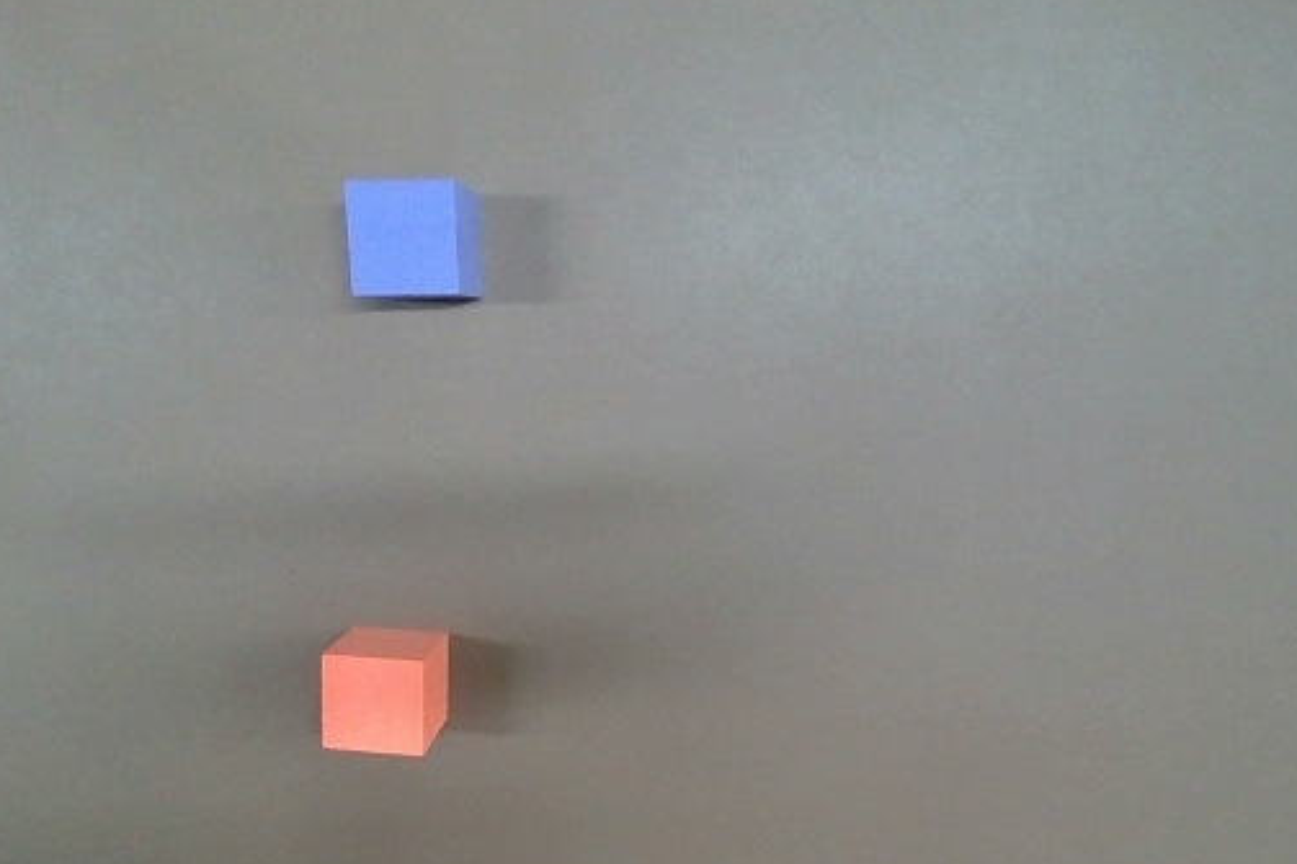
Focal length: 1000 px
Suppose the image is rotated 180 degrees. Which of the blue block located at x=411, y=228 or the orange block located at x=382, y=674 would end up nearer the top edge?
the orange block

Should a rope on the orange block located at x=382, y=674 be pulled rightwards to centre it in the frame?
yes

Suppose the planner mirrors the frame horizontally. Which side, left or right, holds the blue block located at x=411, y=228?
right

